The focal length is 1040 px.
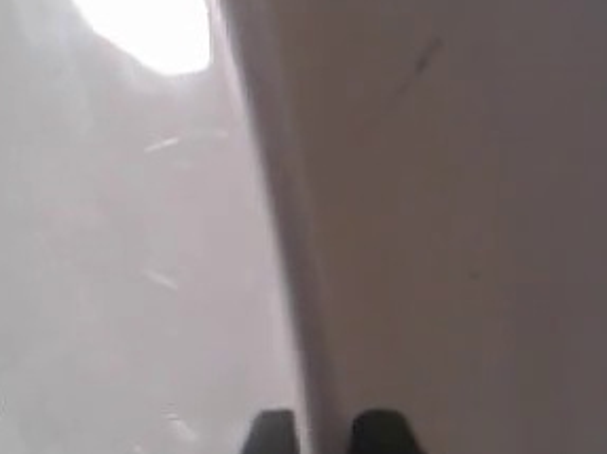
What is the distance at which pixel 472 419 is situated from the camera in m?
0.180

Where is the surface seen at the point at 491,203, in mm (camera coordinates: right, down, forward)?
(31, -4, 170)

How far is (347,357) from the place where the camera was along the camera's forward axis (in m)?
0.196

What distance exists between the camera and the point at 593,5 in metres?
0.153

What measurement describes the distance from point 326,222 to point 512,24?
0.171ft

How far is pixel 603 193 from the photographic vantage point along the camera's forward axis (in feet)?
0.514

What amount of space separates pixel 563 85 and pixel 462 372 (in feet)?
0.172

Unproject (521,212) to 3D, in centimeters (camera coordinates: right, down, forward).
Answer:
(3.5, -0.2, 16.7)

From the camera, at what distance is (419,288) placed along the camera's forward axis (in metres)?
0.182

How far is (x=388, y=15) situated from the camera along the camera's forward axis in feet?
0.582

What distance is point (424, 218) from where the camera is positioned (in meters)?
0.180

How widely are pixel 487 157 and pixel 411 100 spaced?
0.017 meters

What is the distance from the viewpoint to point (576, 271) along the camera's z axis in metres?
0.162

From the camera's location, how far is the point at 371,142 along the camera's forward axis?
0.604 ft

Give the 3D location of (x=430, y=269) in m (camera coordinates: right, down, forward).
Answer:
(0.022, 0.007, 0.180)

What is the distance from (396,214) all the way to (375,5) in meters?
0.036
